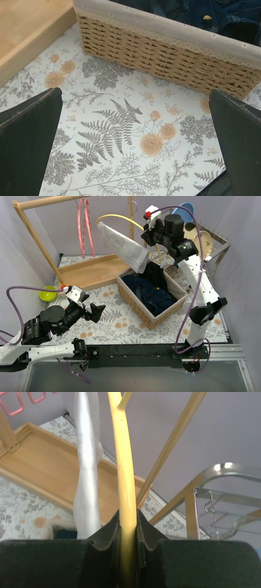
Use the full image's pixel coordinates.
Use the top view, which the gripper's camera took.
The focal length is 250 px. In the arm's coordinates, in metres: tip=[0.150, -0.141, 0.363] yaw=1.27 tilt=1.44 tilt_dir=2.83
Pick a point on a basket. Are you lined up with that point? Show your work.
Basket: at (176, 57)
Going straight down, the gripper lands at: (122, 179)
Error right in the picture ≈ 0.088 m
Error up in the picture ≈ 0.193 m
Picture right, in the arm's axes = (cos(yaw), sin(yaw)) = (cos(1.27), sin(1.27)) = (0.296, 0.955)
Picture up, in the arm's axes = (-sin(yaw), cos(yaw)) = (-0.955, 0.296)
Move = error right × picture right + error up × picture up = 0.088 × (0.296, 0.955) + 0.193 × (-0.955, 0.296) = (-0.158, 0.141) m
New position = tip + move = (0.150, -0.141) + (-0.158, 0.141) = (-0.008, 0.000) m
Distance to move = √((-0.158)² + 0.141²) = 0.212 m
Lined up (within 0.02 m)? 0.212 ≥ 0.02, so no
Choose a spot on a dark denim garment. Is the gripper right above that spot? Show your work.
Dark denim garment: at (194, 4)
Going straight down, the gripper lands at: (122, 179)
Error right in the picture ≈ 0.136 m
Error up in the picture ≈ 0.325 m
Picture right, in the arm's axes = (cos(yaw), sin(yaw)) = (cos(1.27), sin(1.27)) = (0.296, 0.955)
Picture up, in the arm's axes = (-sin(yaw), cos(yaw)) = (-0.955, 0.296)
Move = error right × picture right + error up × picture up = 0.136 × (0.296, 0.955) + 0.325 × (-0.955, 0.296) = (-0.270, 0.226) m
New position = tip + move = (0.150, -0.141) + (-0.270, 0.226) = (-0.120, 0.085) m
Distance to move = √((-0.270)² + 0.226²) = 0.352 m
Lined up (within 0.02 m)? 0.352 ≥ 0.02, so no
